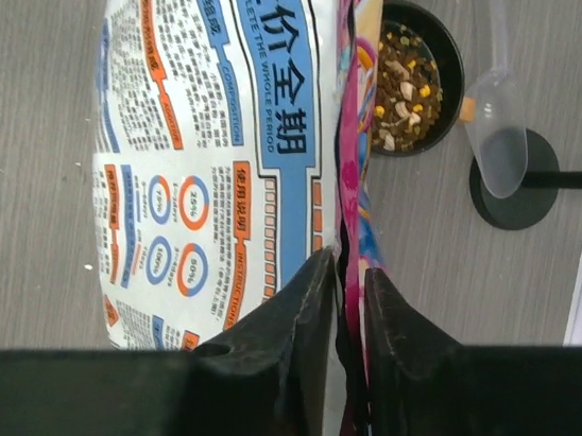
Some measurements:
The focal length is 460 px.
Need depth of the spot at (478, 413) from the camera. Measure in cm. Digits only. 3.1
Depth of the spot at (19, 120) from the viewer, in cm? Digits only. 36.8
Which is more close to camera, the spot at (47, 292) or the spot at (577, 288)? spot at (47, 292)
I need to know: is the spot at (322, 196) nearer the camera than the spot at (20, 236) is? yep
Find the depth of the spot at (216, 197). Measure in cm. Digits only. 20.2
